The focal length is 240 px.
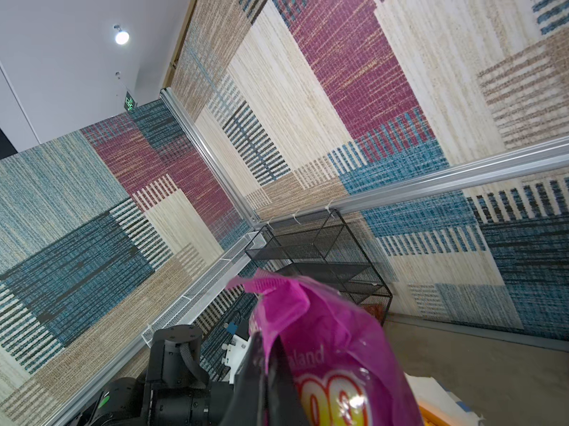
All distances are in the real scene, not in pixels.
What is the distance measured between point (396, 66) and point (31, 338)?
36.38 inches

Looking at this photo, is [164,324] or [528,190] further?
[164,324]

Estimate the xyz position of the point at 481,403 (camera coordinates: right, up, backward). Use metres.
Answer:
(0.367, -0.335, -0.487)

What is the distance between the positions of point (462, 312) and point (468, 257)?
0.534ft

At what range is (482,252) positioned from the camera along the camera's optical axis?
52.4 cm

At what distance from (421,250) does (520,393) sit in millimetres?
274

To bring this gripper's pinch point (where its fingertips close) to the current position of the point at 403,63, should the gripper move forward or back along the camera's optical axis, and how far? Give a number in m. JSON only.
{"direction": "forward", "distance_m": 0.308}

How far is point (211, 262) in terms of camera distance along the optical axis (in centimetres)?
81.6

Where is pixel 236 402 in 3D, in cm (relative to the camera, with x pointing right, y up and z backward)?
(-1.3, -4.6, -6.2)

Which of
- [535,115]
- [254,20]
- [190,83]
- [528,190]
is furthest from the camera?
[190,83]

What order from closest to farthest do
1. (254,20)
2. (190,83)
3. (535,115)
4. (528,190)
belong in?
1. (535,115)
2. (528,190)
3. (254,20)
4. (190,83)

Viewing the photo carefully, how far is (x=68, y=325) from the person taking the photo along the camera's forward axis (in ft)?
1.82

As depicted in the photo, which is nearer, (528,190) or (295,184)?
(528,190)

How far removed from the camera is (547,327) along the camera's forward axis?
20.71 inches

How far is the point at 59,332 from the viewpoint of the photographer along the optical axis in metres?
0.54

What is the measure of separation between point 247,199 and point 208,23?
1.672ft

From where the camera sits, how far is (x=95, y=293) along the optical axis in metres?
0.60

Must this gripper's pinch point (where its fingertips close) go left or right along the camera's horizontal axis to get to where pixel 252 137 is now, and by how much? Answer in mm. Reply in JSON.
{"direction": "left", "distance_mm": 87}

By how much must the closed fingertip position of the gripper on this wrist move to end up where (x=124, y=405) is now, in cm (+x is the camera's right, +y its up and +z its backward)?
(-19.7, -18.3, -19.9)

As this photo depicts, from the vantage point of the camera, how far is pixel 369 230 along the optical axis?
2.157ft

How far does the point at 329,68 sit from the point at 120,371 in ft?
2.77

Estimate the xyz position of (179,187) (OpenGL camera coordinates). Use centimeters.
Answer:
(-35.8, 8.0, -78.4)

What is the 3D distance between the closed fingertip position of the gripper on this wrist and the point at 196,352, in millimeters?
295

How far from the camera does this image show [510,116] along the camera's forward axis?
14.93 inches

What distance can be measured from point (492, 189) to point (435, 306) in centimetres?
34.4

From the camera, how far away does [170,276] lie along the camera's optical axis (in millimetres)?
724

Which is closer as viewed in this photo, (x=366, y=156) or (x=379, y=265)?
(x=366, y=156)
